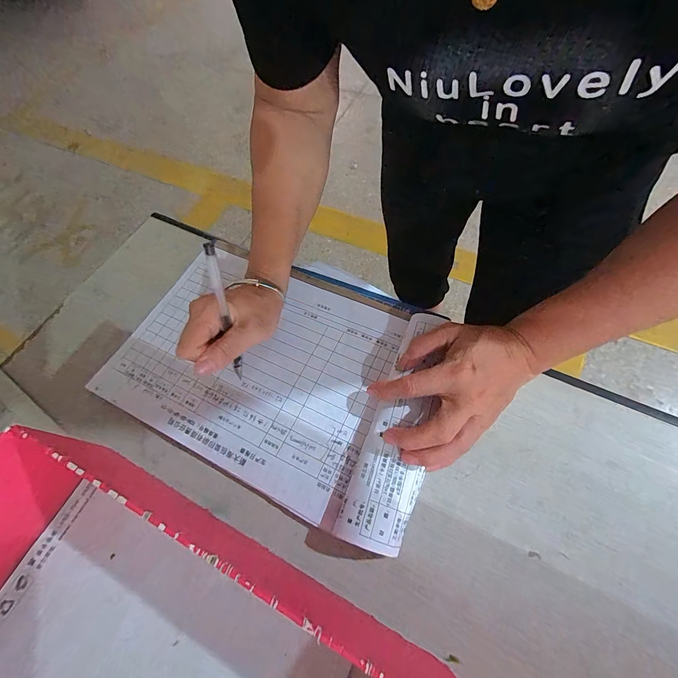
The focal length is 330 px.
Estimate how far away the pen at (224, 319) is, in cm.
29.7
